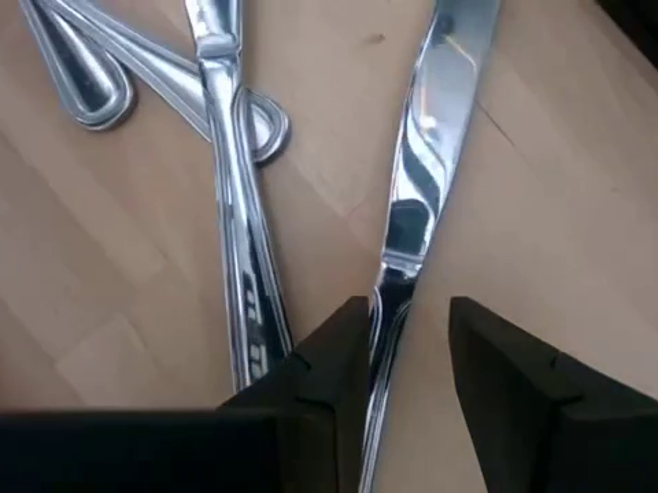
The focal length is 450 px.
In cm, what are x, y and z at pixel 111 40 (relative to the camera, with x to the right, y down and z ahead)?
(-6.5, -6.2, 14.0)

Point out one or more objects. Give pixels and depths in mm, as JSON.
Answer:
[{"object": "knife", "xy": [420, 178], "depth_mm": 129}]

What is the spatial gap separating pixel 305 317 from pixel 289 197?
3.6 cm

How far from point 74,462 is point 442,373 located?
110 mm

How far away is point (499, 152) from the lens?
129mm

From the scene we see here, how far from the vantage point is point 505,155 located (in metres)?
0.13

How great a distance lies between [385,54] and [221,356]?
0.10m

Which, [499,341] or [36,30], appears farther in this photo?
[36,30]

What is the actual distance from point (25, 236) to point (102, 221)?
0.02 m

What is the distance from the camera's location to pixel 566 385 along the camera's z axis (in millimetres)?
62

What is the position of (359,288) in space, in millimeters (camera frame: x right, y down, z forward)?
(9, 12, 133)

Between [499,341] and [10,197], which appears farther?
[10,197]

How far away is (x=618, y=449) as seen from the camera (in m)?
0.04

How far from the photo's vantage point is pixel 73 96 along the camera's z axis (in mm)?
141

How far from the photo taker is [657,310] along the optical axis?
12.4 cm

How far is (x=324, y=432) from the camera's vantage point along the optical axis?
52 millimetres

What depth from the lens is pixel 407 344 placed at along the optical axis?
13.1 centimetres
